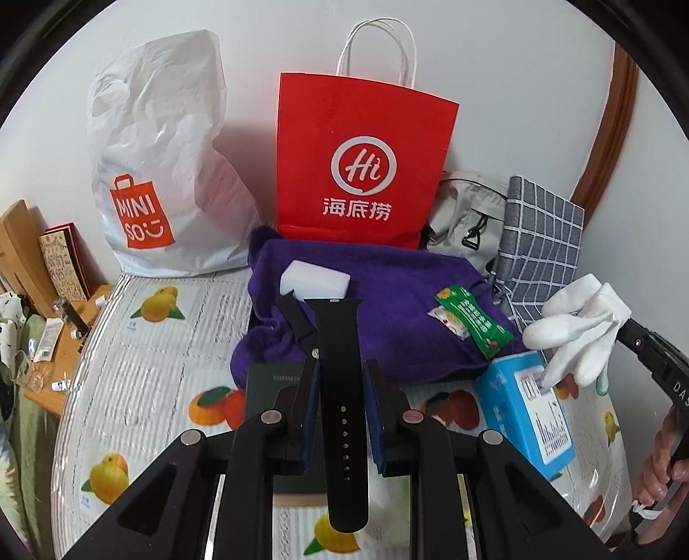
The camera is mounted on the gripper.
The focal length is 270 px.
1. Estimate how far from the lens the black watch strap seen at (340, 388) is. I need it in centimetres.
11.9 cm
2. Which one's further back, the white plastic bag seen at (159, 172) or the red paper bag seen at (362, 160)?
the red paper bag
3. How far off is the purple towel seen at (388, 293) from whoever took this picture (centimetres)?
37.7 cm
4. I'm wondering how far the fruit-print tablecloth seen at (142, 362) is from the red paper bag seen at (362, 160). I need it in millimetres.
370 mm
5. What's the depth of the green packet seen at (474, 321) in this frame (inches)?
13.1 in
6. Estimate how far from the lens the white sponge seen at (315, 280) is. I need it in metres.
0.320 m
